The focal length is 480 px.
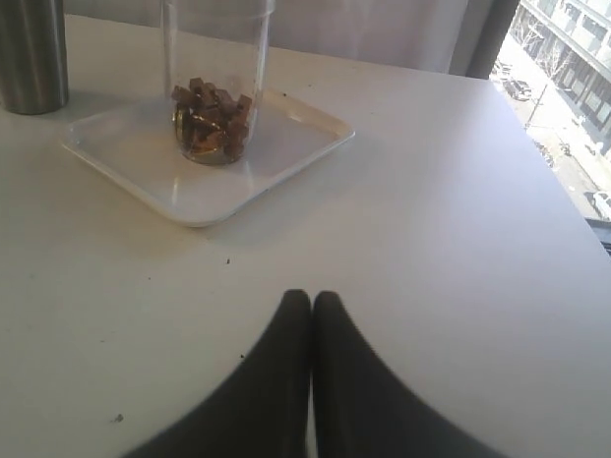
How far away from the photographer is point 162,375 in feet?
0.885

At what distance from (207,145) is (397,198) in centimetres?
17.6

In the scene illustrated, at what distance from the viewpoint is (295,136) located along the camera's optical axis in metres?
0.501

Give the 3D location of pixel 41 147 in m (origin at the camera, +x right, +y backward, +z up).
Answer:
(-0.226, -0.417, 0.070)

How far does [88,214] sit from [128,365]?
13.9 cm

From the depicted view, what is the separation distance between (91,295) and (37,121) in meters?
0.232

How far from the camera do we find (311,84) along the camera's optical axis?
616 millimetres

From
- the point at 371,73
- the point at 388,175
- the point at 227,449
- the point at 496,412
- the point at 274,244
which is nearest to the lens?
the point at 227,449

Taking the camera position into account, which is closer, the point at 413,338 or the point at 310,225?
the point at 413,338

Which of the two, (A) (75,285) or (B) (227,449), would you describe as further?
(A) (75,285)

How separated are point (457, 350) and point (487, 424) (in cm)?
4.9

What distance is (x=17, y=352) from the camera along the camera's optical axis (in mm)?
268

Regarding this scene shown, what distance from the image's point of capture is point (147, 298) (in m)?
0.309

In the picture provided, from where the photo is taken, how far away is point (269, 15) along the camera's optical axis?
38.0cm

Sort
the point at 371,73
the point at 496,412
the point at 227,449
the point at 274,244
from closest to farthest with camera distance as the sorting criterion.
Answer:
the point at 227,449, the point at 496,412, the point at 274,244, the point at 371,73

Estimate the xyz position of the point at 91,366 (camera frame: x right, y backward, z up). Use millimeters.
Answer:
(-115, -268, -74)

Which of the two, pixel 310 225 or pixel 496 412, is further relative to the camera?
pixel 310 225

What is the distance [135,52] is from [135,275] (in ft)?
1.291

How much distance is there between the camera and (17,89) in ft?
1.449

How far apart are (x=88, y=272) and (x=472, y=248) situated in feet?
0.952

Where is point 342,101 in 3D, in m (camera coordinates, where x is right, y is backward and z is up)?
(0.046, -0.587, 0.156)

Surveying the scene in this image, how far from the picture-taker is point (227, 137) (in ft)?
1.386

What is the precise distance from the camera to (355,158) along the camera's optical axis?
484 mm
